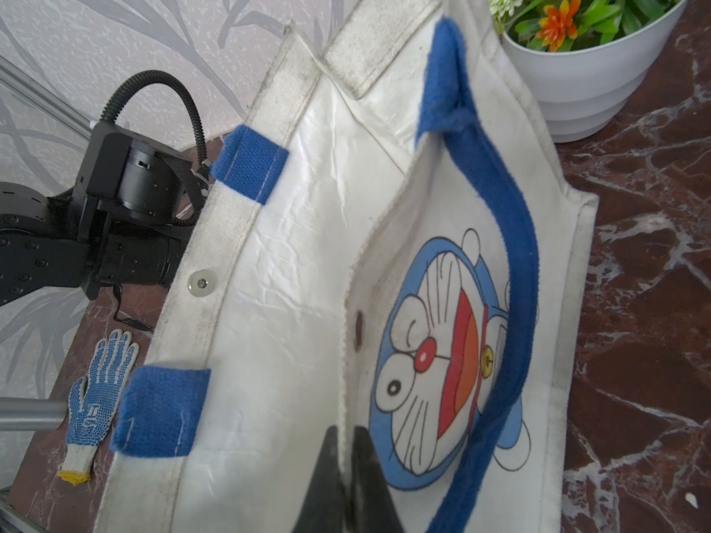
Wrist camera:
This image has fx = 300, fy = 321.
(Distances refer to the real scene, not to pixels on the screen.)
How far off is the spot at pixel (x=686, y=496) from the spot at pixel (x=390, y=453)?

About 23.1 centimeters

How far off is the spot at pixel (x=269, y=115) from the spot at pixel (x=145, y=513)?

About 20.0 centimeters

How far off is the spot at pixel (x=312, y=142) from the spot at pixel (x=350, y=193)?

About 3.6 centimeters

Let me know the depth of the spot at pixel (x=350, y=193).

About 17.3 centimeters

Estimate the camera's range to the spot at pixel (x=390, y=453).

About 13.6 centimeters

